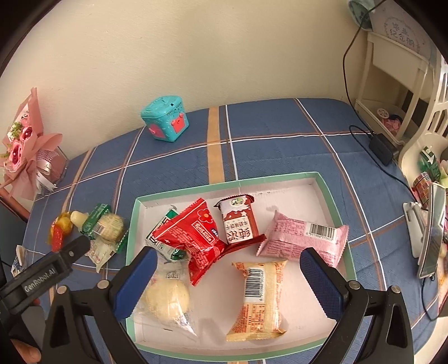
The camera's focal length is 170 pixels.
depth at point (248, 234): 202 mm
depth at the red packet seen at (196, 235): 172 mm
depth at point (338, 255): 167 mm
